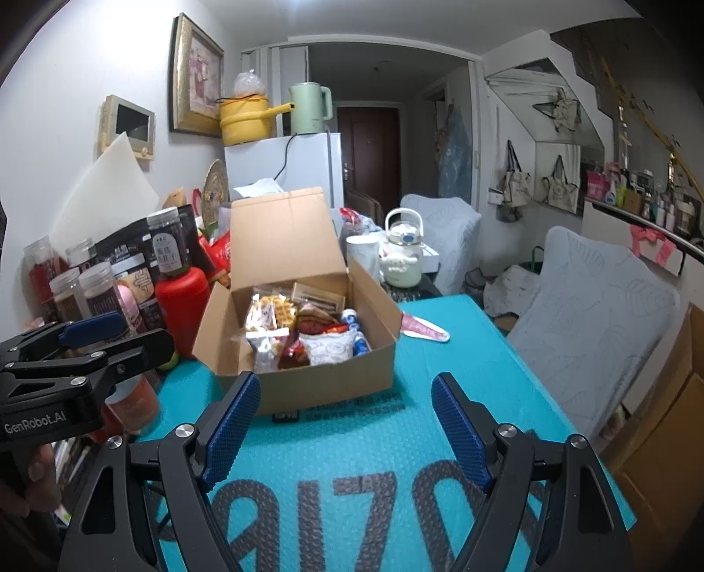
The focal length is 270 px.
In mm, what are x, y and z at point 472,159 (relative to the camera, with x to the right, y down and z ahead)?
(940, -1043, 1662)

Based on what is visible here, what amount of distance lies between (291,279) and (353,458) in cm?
33.3

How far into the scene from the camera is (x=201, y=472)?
6.1cm

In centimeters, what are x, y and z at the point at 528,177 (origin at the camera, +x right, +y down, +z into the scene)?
(146.3, -98.4, 165.7)

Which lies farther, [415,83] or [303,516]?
[415,83]

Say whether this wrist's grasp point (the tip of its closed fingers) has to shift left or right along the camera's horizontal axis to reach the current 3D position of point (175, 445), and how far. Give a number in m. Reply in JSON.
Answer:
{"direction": "left", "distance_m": 0.056}

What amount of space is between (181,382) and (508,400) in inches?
20.24

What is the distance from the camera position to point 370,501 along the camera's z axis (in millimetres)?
225

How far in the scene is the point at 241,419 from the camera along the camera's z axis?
9.3 centimetres

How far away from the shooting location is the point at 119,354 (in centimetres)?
9.0

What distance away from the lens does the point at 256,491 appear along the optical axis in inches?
9.16

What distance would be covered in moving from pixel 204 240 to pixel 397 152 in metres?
3.727

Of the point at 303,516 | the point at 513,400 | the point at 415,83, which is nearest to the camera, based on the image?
the point at 303,516

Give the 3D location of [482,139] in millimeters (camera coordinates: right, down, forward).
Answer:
(987, -1163, 1525)

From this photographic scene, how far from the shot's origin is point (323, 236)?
0.550 meters

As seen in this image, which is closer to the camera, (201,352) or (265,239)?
(201,352)

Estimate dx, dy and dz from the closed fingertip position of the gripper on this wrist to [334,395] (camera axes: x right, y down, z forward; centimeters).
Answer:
(-1.6, 9.0, 21.6)

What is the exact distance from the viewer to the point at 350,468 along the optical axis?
26.4 cm

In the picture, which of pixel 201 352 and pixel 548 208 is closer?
pixel 201 352

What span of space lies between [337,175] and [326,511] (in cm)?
112.6

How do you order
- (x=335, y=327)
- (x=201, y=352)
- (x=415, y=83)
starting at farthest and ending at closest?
(x=415, y=83) > (x=335, y=327) > (x=201, y=352)

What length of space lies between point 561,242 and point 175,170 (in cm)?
118.2

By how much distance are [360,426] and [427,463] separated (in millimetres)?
99

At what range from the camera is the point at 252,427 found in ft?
1.033

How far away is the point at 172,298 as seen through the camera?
1.224ft

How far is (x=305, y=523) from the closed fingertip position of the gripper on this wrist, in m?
0.205

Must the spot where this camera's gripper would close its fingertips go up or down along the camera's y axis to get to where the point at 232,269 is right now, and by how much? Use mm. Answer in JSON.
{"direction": "up", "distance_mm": 96}
